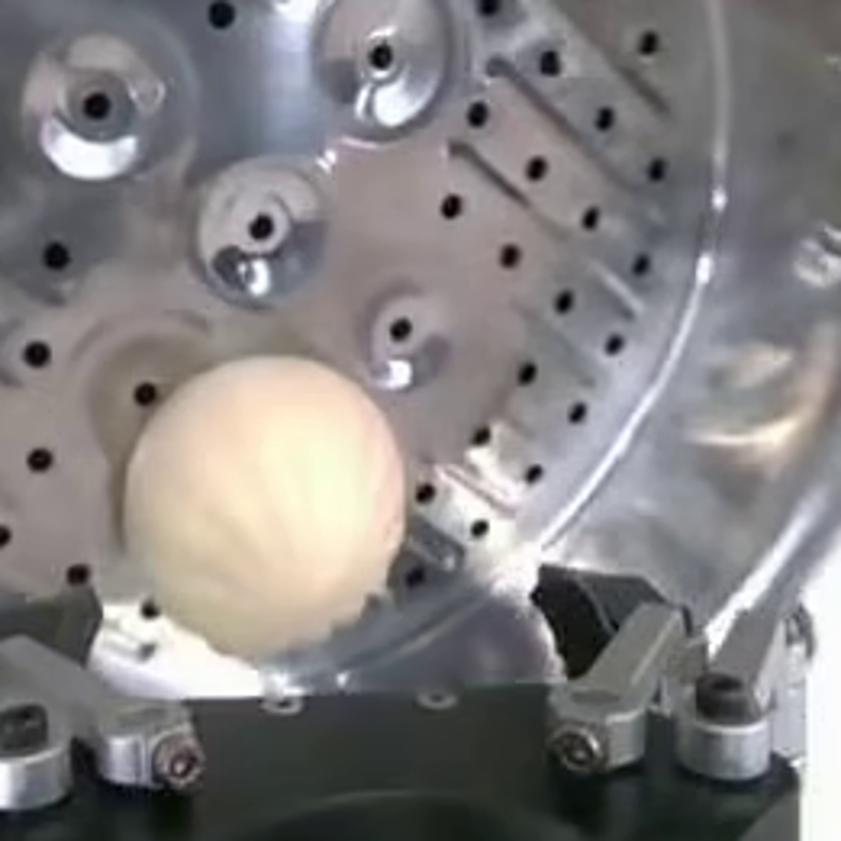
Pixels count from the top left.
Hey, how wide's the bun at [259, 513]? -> roughly 6.6 cm
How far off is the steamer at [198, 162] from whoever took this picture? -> Estimated at 25.0 cm.
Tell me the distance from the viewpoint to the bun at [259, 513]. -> 23.4 cm from the camera.
